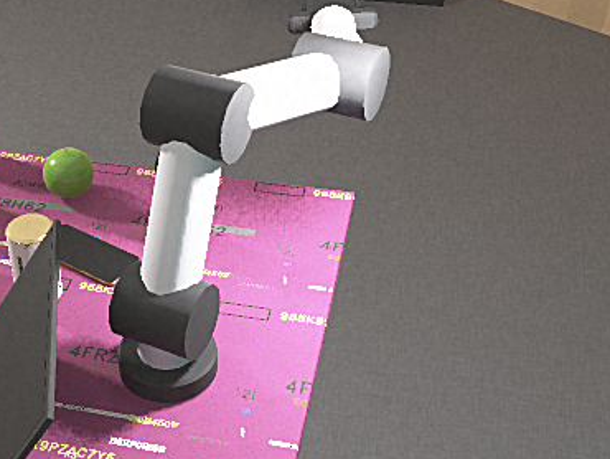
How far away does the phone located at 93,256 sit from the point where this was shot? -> About 5.2 feet
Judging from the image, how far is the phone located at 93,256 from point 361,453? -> About 3.0 feet
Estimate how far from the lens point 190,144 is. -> About 4.2 feet
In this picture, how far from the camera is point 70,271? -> About 5.1 feet
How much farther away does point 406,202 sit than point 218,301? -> About 5.3 feet
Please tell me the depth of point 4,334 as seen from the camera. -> About 4.5 feet
